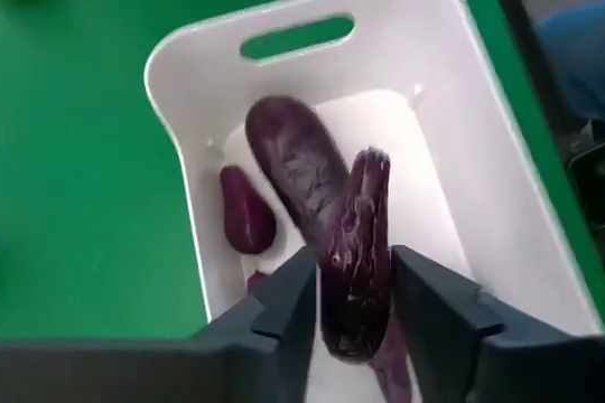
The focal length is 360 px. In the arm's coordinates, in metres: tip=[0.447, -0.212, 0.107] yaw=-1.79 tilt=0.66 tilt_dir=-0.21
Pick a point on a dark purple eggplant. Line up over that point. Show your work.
Dark purple eggplant: at (357, 263)
Spot straight below the gripper: (352, 268)
Gap right in the picture: about 0.001 m
Gap up in the picture: about -0.001 m
Picture right, in the arm's axes = (cos(yaw), sin(yaw)) = (cos(-1.79), sin(-1.79)) = (-0.217, -0.976)
Picture up, in the arm's axes = (-sin(yaw), cos(yaw)) = (0.976, -0.217)
Move = gap right * picture right + gap up * picture up = 0.001 * (-0.217, -0.976) + (-0.001) * (0.976, -0.217) = (-0.001, -0.001) m
New position = tip + move = (0.447, -0.212) + (-0.001, -0.001) = (0.446, -0.213) m
Length of the move = sqrt((-0.001)^2 + (-0.001)^2) = 0.001 m
Lined up before moving (within 0.02 m)? 0.001 < 0.02, so yes
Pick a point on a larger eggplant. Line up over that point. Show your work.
Larger eggplant: at (292, 168)
Spot straight below the gripper: (352, 268)
Gap right in the picture: about -0.023 m
Gap up in the picture: about 0.057 m
Picture right, in the arm's axes = (cos(yaw), sin(yaw)) = (cos(-1.79), sin(-1.79)) = (-0.217, -0.976)
Picture up, in the arm's axes = (-sin(yaw), cos(yaw)) = (0.976, -0.217)
Move = gap right * picture right + gap up * picture up = -0.023 * (-0.217, -0.976) + 0.057 * (0.976, -0.217) = (0.061, 0.010) m
New position = tip + move = (0.447, -0.212) + (0.061, 0.010) = (0.508, -0.202) m
Length of the move = sqrt(0.061^2 + 0.010^2) = 0.062 m
Lined up before moving (within 0.02 m)? 0.062 >= 0.02, so no
